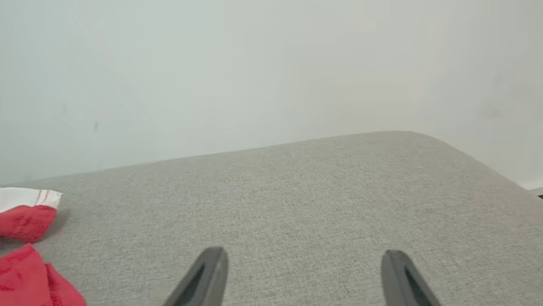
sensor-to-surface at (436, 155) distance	42.6 cm
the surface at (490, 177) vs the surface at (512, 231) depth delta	9.3 cm
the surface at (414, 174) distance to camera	37.3 cm
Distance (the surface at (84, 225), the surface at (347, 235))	20.1 cm
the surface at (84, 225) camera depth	31.3 cm
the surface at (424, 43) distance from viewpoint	67.6 cm
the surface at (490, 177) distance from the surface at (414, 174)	7.8 cm
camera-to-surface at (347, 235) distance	27.9 cm
